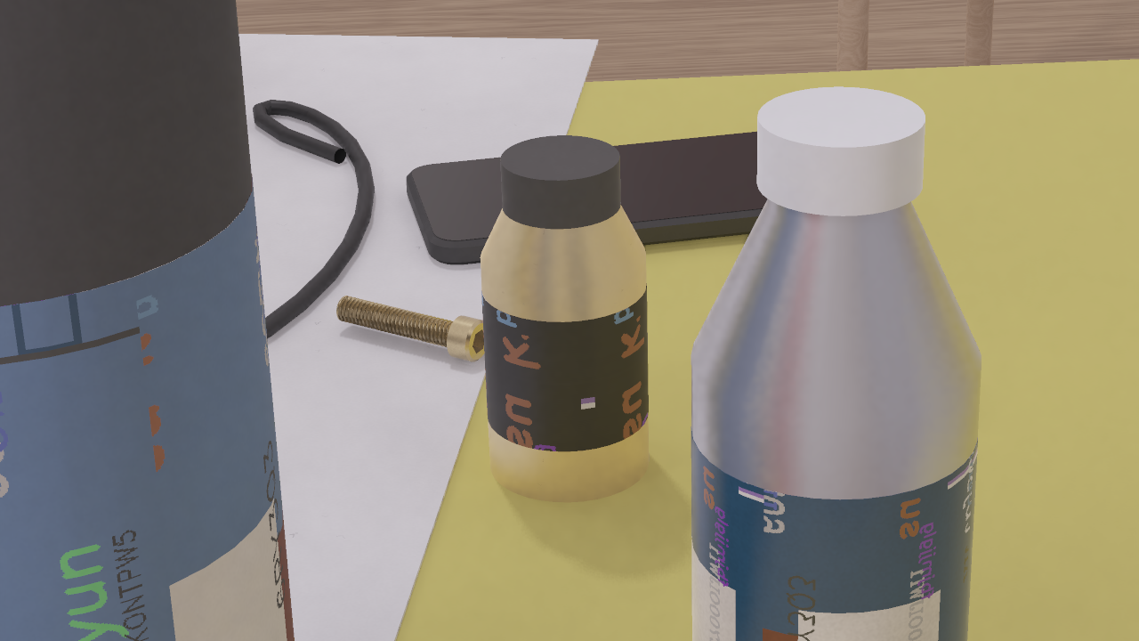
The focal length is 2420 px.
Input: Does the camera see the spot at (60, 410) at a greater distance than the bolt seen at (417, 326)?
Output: no
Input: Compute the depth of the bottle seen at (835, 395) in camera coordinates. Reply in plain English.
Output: 43.1 centimeters.
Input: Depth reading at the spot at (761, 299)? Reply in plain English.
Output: Estimated at 43.8 centimeters.
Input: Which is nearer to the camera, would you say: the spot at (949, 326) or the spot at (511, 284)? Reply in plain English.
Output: Closer: the spot at (949, 326)
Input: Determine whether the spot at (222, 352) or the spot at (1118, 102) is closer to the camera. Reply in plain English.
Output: The spot at (222, 352) sits closer.
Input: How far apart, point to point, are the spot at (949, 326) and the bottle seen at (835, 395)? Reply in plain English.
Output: That's roughly 2.7 centimeters.
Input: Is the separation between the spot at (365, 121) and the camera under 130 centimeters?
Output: yes
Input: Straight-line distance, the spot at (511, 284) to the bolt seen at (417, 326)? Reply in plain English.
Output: I'd say 10.2 centimeters.
